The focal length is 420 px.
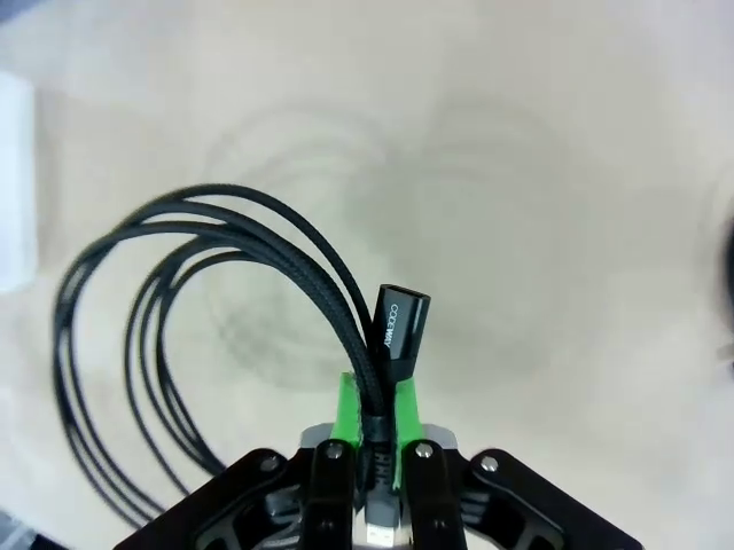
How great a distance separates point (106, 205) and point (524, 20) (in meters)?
0.290

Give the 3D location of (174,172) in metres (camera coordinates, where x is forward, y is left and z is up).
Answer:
(0.232, 0.120, 0.070)

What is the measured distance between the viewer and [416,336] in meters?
0.137

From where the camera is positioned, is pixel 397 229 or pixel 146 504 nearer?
pixel 397 229

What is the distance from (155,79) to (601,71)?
27.2cm

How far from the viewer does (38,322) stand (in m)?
0.279

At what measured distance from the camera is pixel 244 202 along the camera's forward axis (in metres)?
0.230

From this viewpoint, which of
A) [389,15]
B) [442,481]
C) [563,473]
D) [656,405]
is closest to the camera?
[442,481]

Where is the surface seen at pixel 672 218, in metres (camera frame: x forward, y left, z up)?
(0.201, -0.185, 0.041)

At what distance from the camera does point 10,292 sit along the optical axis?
0.277 meters

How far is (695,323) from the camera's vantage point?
21.3 centimetres

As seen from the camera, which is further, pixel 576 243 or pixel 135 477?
pixel 135 477

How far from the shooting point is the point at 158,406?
10.93 inches

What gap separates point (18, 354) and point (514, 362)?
0.431 meters

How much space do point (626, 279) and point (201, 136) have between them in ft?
0.883

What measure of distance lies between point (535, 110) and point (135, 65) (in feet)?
0.824

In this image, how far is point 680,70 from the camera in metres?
0.177

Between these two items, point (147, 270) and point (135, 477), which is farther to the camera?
point (135, 477)

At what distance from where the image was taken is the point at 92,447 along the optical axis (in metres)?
0.304

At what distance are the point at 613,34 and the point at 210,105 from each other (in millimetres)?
244

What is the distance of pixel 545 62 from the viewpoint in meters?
0.191

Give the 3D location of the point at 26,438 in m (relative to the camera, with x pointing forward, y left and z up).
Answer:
(0.327, 0.385, -0.173)

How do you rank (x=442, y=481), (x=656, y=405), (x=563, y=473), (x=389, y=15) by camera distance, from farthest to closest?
1. (x=563, y=473)
2. (x=656, y=405)
3. (x=389, y=15)
4. (x=442, y=481)
